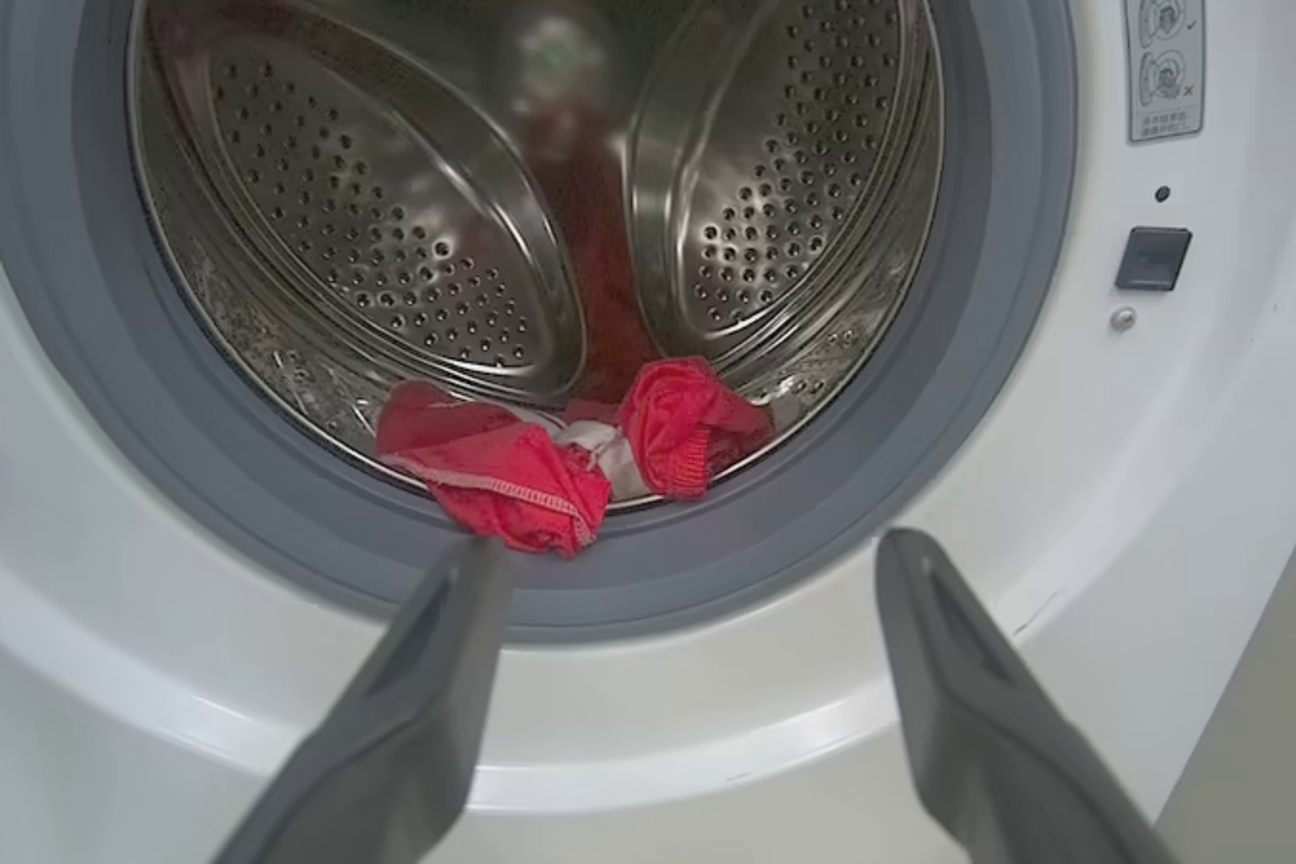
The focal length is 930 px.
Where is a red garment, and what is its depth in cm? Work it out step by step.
Position in the image: (692, 427)
Opposite edges: (636, 379), (724, 467)
Size in pixels = sqrt((724 - 636)^2 + (467 - 379)^2) = 124 px
Physical size: about 5.8 cm
Depth = focal length * physical size / size in pixels = 930 * 5.8 / 124 = 43.5 cm
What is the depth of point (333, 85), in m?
0.599
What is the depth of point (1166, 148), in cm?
30.3
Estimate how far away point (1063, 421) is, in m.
0.356
